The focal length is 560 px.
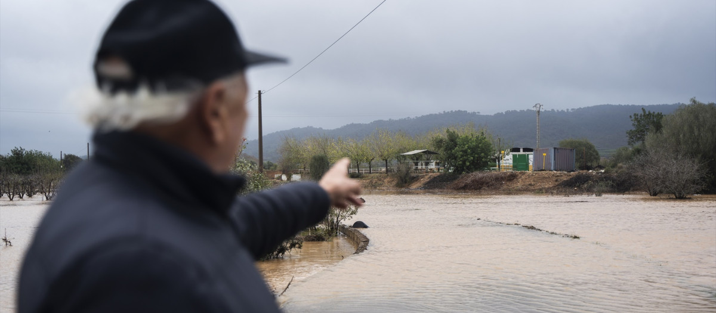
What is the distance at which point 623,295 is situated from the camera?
23.8 feet

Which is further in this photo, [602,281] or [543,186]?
[543,186]

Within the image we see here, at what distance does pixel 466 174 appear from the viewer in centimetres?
4766

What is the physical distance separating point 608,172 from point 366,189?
69.2 ft

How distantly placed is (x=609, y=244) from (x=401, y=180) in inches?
1586

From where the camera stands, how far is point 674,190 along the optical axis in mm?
30484

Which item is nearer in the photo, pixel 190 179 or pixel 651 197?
pixel 190 179

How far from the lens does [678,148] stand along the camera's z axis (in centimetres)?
3459

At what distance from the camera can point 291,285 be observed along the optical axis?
8312 mm

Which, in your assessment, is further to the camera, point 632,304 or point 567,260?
point 567,260

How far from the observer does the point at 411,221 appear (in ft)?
64.1

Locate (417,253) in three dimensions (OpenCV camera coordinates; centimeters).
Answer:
(120, 197, 1141)

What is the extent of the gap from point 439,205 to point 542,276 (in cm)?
1961

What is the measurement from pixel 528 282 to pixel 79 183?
8064mm

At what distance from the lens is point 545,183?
139 feet

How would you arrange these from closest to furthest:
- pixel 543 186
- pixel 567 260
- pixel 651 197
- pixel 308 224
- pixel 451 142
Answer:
pixel 308 224
pixel 567 260
pixel 651 197
pixel 543 186
pixel 451 142

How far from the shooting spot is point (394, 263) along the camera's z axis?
33.3 feet

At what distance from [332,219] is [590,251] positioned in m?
6.86

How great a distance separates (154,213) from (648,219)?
67.5 ft

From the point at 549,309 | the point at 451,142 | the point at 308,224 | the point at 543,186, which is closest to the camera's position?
the point at 308,224

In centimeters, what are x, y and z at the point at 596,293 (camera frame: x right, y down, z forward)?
(311, 179, 736)

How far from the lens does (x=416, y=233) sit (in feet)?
50.9

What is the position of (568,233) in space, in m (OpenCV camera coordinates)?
(5.52, 2.01, 14.76)
